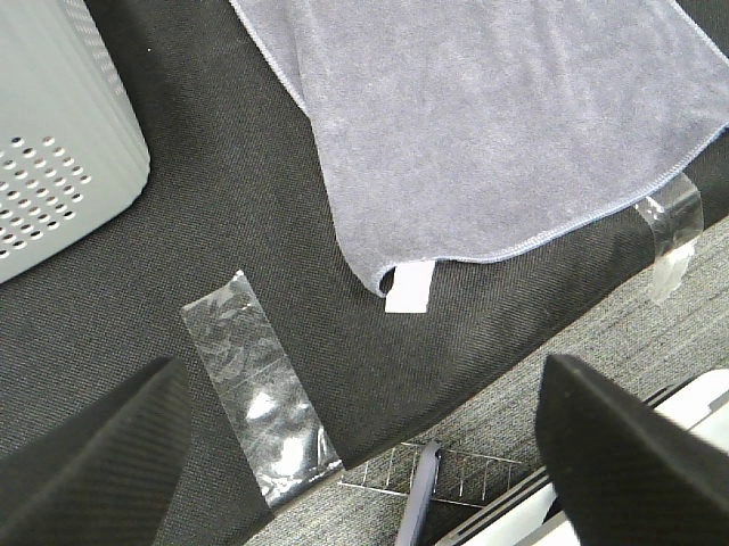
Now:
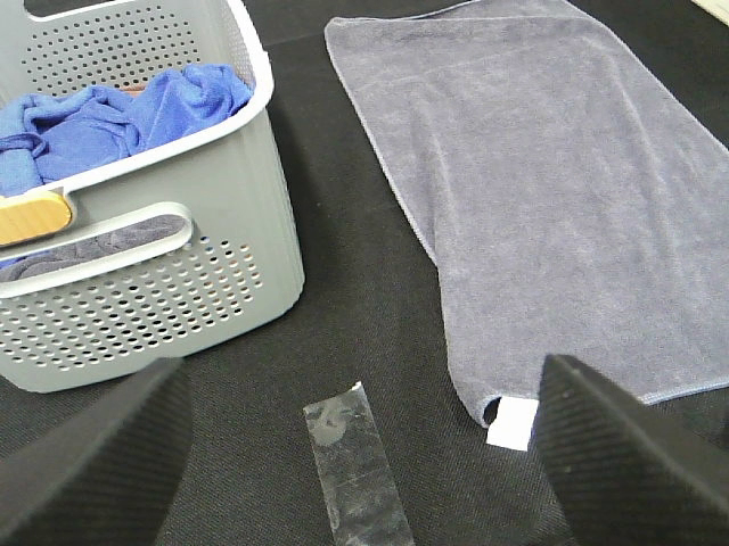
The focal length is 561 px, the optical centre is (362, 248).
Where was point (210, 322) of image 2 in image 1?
[35, 234]
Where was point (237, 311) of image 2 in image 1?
[67, 214]
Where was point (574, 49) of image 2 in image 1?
out of view
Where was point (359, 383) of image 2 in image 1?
[240, 272]
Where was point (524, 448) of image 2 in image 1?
[423, 310]
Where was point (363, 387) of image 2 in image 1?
[246, 275]
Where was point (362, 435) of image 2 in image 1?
[252, 328]
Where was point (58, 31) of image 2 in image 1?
out of view
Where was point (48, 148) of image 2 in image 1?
out of view
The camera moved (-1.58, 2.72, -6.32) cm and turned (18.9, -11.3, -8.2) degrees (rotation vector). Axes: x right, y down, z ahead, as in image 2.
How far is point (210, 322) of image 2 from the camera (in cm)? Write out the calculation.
Match in image 1: (35, 234)
Lens distortion: small
Corrected for the turn = (35, 234) rotated by (-18.9, 11.3, 8.2) degrees = (154, 380)
Disparity in y = 380 - 322 = 58 px
Pixels from centre = 380 - 248 = 132 px
Depth = (focal length * move down - pixels from centre * move ahead) / disparity = (561 * 2.72 - 132 * (-6.32)) / 58 = (1525.92 - (-834.24)) / 58 = 2360.16 / 58 = 40.7 cm
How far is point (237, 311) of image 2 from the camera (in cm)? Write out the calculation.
Match in image 1: (67, 214)
Lens distortion: small
Corrected for the turn = (67, 214) rotated by (-18.9, 11.3, 8.2) degrees = (186, 365)
Disparity in y = 365 - 311 = 54 px
Pixels from centre = 365 - 248 = 117 px
Depth = (focal length * move down - pixels from centre * move ahead) / disparity = (561 * 2.72 - 117 * (-6.32)) / 54 = (1525.92 - (-739.44)) / 54 = 2265.36 / 54 = 42.0 cm
